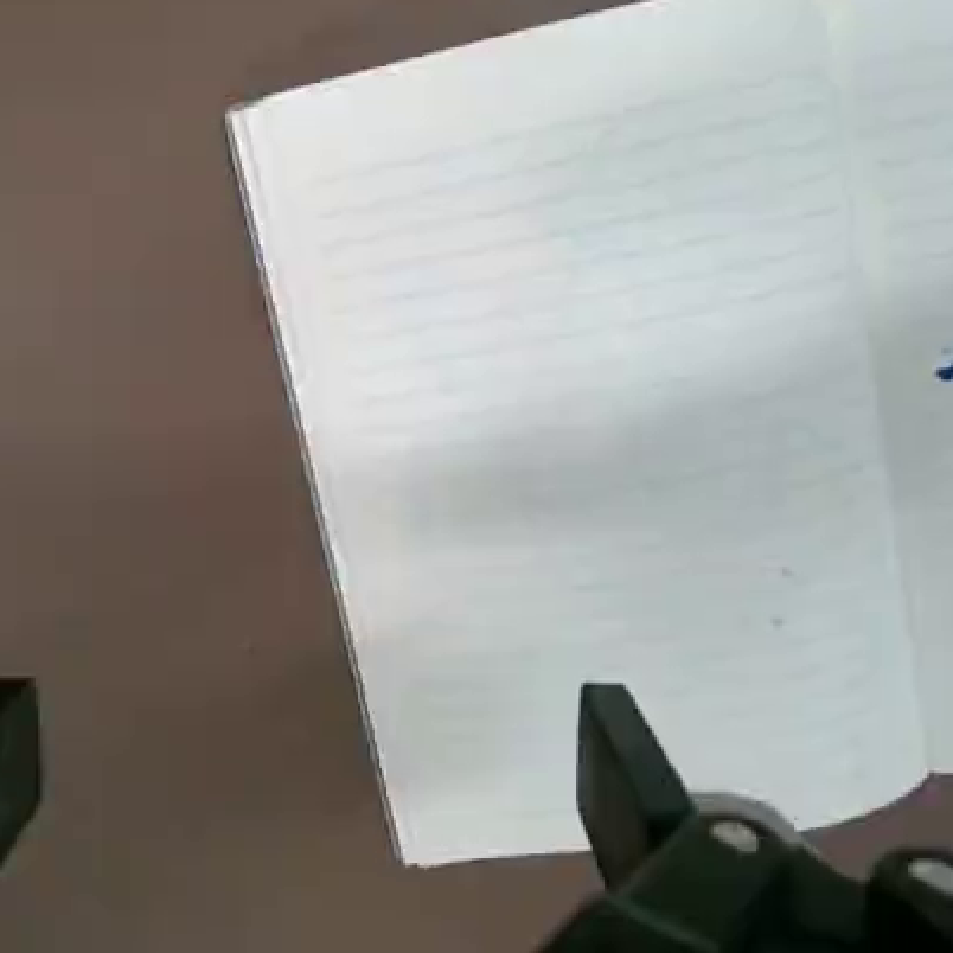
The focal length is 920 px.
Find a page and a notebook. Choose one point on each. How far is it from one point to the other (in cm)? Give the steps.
Page: pixel (560, 278), depth ≈ 22.6 cm
Notebook: pixel (698, 311), depth ≈ 22.6 cm
Gap in the image plane ≈ 3.5 cm
Depth gap = 22.6 − 22.6 = 0.0 cm
Distance = √(gap in the image plane² + depth gap²) = √(3.5² + 0.0²) = 3.5 cm
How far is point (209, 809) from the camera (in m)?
0.259
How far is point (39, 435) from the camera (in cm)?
24.5
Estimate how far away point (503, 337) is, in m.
0.230
